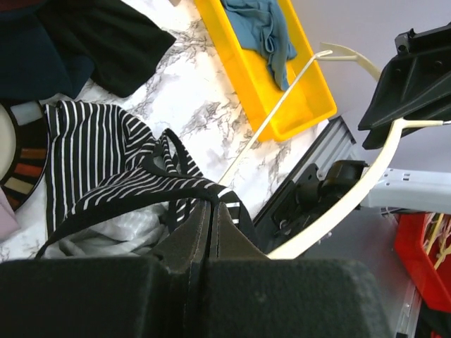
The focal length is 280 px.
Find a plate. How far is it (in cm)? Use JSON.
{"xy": [24, 130], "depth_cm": 31.2}
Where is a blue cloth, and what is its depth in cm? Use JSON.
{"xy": [257, 20], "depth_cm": 59.2}
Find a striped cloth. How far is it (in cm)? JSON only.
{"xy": [110, 169], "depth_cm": 36.3}
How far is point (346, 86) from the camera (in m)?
0.71
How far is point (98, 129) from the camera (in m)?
0.35
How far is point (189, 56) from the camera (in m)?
0.51
